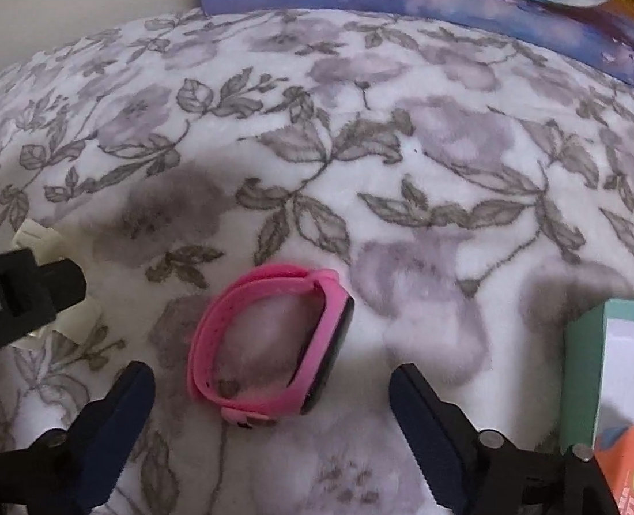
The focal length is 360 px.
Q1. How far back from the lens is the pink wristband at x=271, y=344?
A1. 131 millimetres

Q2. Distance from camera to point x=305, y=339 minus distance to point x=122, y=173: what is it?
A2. -51 millimetres

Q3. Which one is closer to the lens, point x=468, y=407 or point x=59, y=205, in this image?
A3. point x=468, y=407

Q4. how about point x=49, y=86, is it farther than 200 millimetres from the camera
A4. yep

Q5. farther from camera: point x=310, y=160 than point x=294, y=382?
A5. yep

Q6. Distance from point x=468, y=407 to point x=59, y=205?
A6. 242 millimetres

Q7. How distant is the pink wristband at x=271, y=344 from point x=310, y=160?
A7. 91 millimetres

